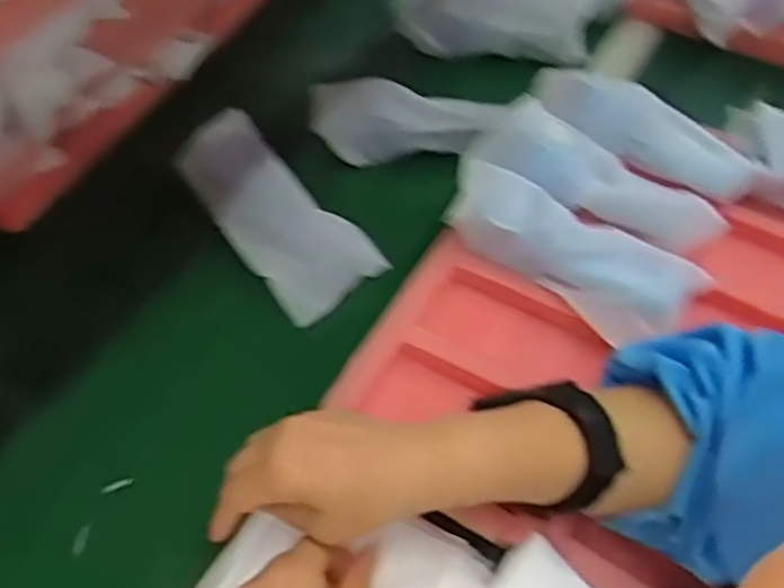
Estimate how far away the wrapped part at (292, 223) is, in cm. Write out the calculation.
Edge pixels: (202, 124), (343, 298)
True size ≈ 18.1 cm
Size in the image = √((343 − 202)² + (298 − 124)²) = 224 px
Focal length ≈ 760 px
Distance from the camera = focal length × true size / size in the image = 760 × 18.1 / 224 = 61.4 cm
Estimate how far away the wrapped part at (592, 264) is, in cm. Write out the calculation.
Edge pixels: (451, 203), (679, 318)
True size ≈ 19.0 cm
Size in the image = √((679 − 451)² + (318 − 203)²) = 255 px
Distance from the camera = focal length × true size / size in the image = 760 × 19.0 / 255 = 56.6 cm
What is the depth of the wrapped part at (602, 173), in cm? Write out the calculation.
Edge pixels: (496, 125), (722, 233)
True size ≈ 19.8 cm
Size in the image = √((722 − 496)² + (233 − 125)²) = 250 px
Distance from the camera = focal length × true size / size in the image = 760 × 19.8 / 250 = 60.2 cm
